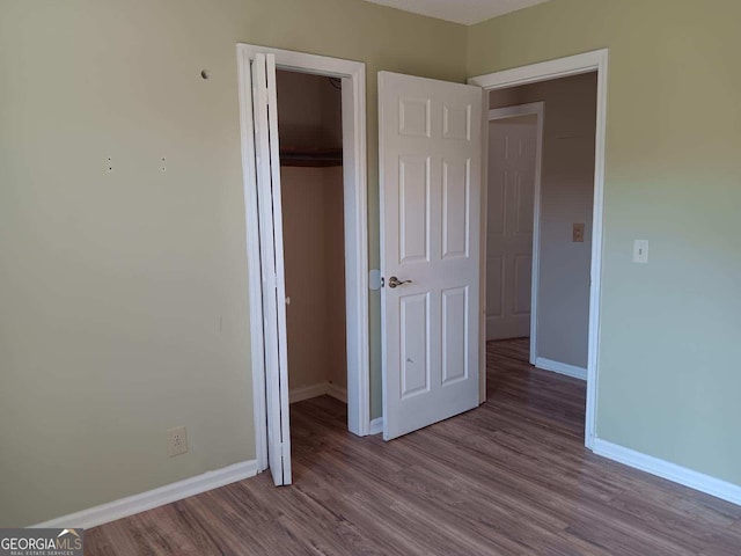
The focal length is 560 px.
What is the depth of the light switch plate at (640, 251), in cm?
293.2
